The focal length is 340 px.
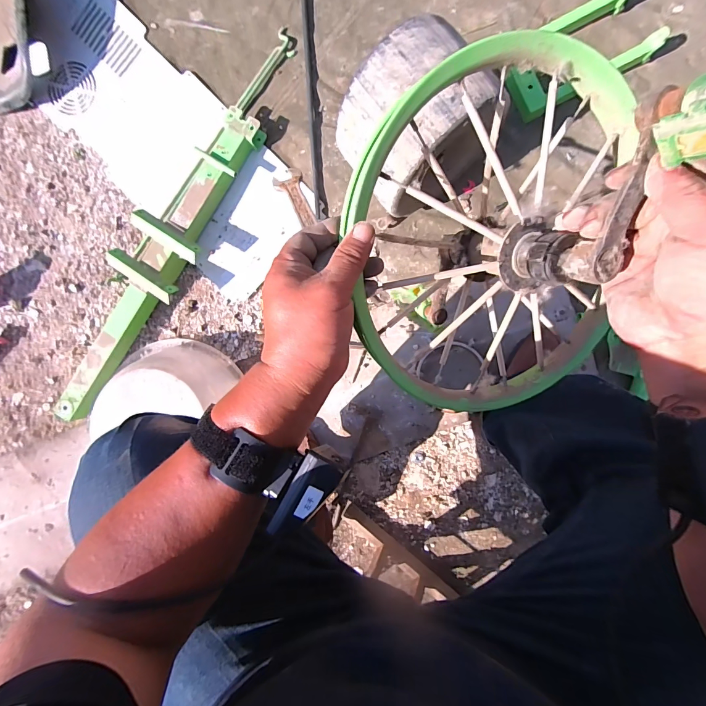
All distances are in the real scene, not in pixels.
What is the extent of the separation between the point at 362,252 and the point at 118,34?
91.8 cm

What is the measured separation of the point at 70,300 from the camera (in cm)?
77.7

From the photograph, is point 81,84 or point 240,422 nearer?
point 240,422

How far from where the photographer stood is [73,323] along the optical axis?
0.78 meters

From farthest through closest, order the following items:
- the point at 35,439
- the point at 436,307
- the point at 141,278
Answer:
the point at 35,439 → the point at 141,278 → the point at 436,307

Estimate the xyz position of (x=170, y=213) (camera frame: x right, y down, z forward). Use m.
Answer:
(-0.385, -0.292, 0.723)

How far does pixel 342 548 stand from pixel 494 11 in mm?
1183

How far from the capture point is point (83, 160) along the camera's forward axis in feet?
2.50

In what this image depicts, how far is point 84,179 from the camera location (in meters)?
0.77

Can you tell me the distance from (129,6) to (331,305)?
0.96 metres

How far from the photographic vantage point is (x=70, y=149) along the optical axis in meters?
0.76

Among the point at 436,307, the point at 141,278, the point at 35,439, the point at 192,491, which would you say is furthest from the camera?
the point at 35,439

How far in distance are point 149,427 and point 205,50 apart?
833mm

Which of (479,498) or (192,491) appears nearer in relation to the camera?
(192,491)

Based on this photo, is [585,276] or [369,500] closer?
[585,276]

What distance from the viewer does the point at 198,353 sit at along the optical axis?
2.519 ft

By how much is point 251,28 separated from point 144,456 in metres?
0.88

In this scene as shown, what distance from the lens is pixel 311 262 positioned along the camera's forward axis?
0.932 feet

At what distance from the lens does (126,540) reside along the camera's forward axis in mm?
220

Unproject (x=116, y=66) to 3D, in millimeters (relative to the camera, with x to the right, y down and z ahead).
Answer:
(-509, -615, 740)

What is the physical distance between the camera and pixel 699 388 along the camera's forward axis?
0.687ft

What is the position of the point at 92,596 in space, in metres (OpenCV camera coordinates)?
(-0.157, 0.147, 0.207)

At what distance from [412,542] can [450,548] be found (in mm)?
83
